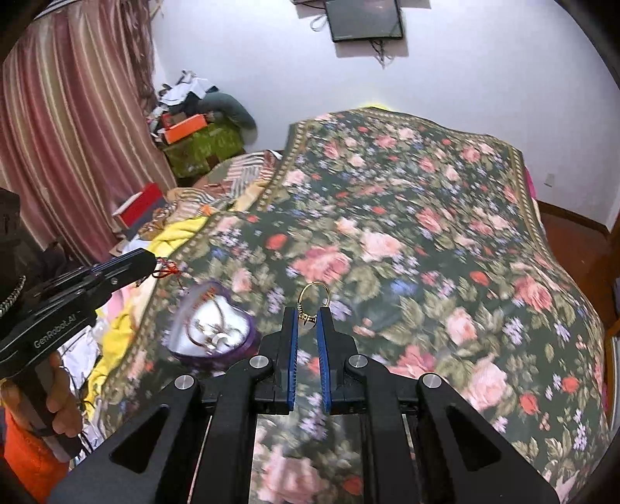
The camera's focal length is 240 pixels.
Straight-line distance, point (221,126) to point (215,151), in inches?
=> Approx. 7.7 inches
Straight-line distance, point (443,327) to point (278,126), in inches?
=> Approx. 65.8 inches
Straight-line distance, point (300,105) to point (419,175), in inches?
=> Approx. 46.6 inches
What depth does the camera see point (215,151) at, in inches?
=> Approx. 56.7 inches
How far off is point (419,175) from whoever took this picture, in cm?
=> Approx. 50.5 centimetres
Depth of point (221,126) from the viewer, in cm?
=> Approx. 142.7 centimetres
